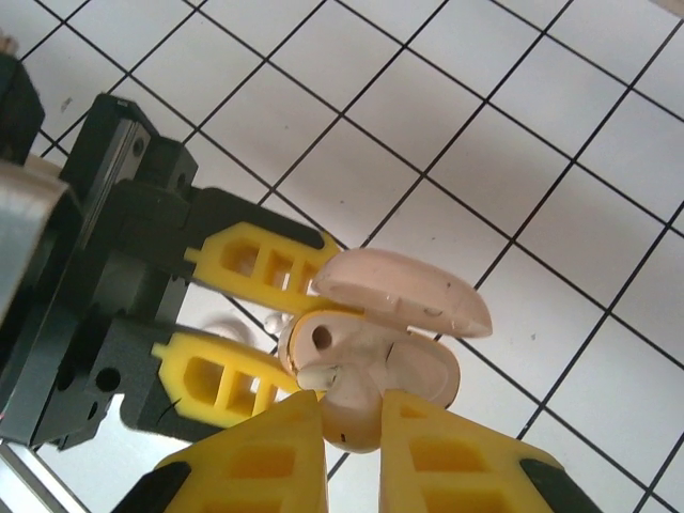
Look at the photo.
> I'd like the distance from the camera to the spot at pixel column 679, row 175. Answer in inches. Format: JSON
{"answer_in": 15.2}
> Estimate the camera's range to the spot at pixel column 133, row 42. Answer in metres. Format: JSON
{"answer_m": 0.435}
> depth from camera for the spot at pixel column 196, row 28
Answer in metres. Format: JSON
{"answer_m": 0.436}
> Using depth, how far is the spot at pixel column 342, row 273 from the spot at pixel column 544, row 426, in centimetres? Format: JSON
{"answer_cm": 32.3}
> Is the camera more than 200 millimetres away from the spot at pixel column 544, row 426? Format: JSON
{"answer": true}
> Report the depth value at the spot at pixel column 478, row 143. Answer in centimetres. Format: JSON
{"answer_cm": 39.9}
